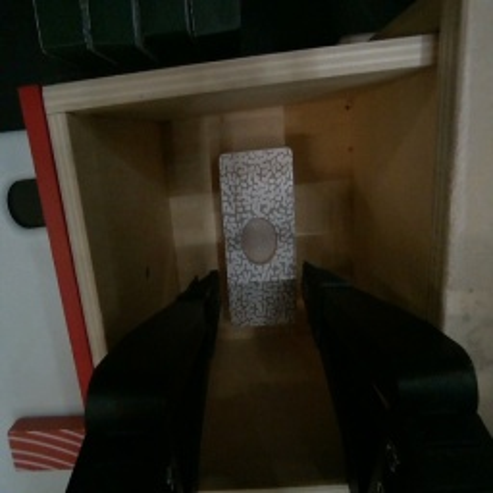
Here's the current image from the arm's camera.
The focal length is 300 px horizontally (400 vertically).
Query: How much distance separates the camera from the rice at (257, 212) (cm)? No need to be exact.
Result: The depth is 15 cm.
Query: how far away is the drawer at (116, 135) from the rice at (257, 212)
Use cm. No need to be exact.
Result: The distance is about 7 cm.
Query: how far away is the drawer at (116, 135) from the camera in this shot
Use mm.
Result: Approximately 115 mm.
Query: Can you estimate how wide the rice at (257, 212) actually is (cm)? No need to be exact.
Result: roughly 3 cm
